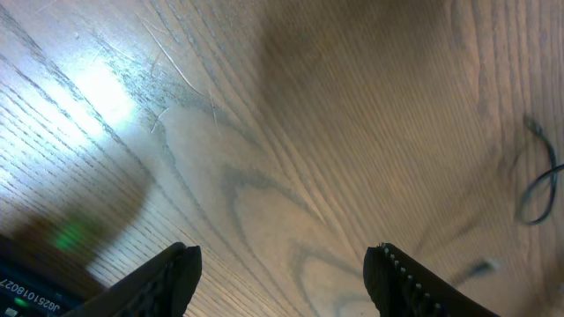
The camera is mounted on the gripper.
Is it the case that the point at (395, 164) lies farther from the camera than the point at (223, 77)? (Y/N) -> Y.
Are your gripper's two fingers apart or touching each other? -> Apart
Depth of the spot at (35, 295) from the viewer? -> 21.6cm.
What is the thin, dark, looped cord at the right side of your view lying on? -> The dark looped cord is lying on the wooden surface.
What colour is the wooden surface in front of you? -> Brown
